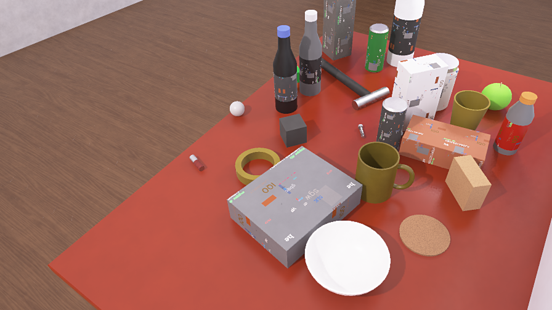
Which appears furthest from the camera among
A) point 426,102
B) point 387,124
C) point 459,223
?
point 426,102

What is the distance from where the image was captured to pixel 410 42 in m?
1.161

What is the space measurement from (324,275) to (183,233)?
0.295 meters

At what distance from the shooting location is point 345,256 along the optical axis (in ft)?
2.488

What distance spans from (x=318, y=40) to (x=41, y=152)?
1.748 m

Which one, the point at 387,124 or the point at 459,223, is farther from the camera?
the point at 387,124

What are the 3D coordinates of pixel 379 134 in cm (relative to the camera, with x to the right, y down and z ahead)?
(23.8, -4.7, 92.7)

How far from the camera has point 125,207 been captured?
0.876 metres

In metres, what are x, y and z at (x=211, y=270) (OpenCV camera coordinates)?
(-0.122, 0.217, 0.756)

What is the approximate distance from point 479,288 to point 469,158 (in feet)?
0.848

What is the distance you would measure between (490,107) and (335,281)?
0.642 meters

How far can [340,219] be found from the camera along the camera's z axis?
0.821m

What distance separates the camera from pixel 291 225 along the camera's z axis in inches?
29.43

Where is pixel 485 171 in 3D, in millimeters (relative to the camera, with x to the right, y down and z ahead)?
(468, 38, 899)

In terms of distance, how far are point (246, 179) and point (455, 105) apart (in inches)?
20.16

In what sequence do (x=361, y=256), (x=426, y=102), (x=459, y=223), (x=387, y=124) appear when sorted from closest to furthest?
(x=361, y=256) < (x=459, y=223) < (x=387, y=124) < (x=426, y=102)

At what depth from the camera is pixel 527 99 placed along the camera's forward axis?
83.9 centimetres

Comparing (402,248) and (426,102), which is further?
(426,102)

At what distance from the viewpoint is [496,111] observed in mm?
1049

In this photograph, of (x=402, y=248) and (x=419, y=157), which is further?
(x=419, y=157)

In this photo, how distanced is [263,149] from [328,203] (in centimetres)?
24.1

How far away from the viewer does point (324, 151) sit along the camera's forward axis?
97.3 centimetres

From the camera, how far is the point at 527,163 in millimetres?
911
